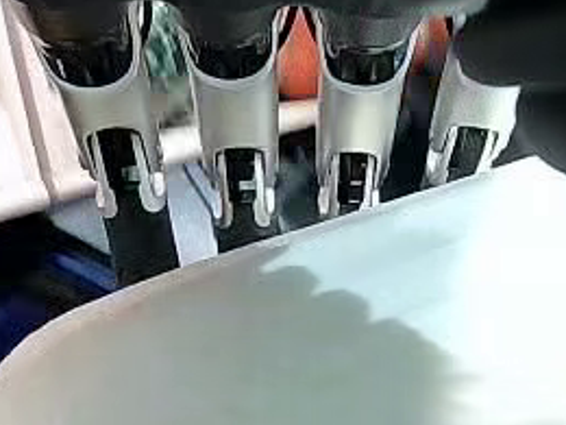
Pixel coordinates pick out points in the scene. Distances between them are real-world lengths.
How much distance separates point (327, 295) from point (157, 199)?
61 millimetres

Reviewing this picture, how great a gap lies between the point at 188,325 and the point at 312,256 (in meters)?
0.023

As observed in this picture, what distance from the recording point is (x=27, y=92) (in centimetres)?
24.0

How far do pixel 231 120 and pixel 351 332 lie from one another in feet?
0.210

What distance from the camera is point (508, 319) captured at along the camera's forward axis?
10.1 cm

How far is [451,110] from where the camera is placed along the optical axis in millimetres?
140

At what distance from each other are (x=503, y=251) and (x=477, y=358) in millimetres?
20

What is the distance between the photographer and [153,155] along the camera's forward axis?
14.7 cm

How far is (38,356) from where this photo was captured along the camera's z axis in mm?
102

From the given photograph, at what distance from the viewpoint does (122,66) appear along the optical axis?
122 mm

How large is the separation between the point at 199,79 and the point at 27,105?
0.117 meters

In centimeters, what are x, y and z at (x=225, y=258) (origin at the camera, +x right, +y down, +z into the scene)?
(-0.9, 0.8, 11.2)

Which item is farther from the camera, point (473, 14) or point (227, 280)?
point (227, 280)

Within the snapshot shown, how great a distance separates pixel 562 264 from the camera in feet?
0.350

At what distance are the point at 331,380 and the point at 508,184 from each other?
47 mm

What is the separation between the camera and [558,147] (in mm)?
62

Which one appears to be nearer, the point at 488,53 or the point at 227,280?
the point at 488,53

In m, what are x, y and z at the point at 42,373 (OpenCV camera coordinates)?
(-0.036, 0.024, 0.099)

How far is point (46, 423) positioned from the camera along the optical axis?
0.302ft

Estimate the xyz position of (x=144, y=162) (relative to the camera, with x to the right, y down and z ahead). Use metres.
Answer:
(-0.028, -0.009, 0.144)
